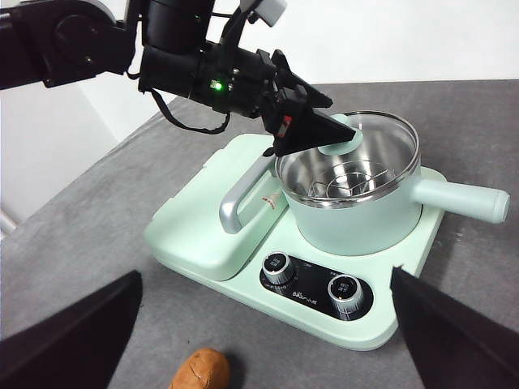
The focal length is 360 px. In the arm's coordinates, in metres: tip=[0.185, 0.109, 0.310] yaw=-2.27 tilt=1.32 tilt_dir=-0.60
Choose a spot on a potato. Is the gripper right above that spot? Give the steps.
Potato: at (204, 370)
Going straight down, the gripper lands: below the picture
Gap right in the picture ≈ -0.152 m
Gap up in the picture ≈ 0.113 m
Picture right, in the arm's axes = (cos(yaw), sin(yaw)) = (cos(-2.27), sin(-2.27)) = (-0.644, -0.765)
Picture up, in the arm's axes = (-sin(yaw), cos(yaw)) = (0.765, -0.644)
Move = gap right · picture right + gap up · picture up = -0.152 · (-0.644, -0.765) + 0.113 · (0.765, -0.644) = (0.184, 0.044) m
New position = tip + move = (0.185, 0.109) + (0.184, 0.044) = (0.369, 0.153) m
Distance to move = √(0.184² + 0.044²) = 0.189 m
Lined up (within 0.02 m)? 0.189 ≥ 0.02, so no
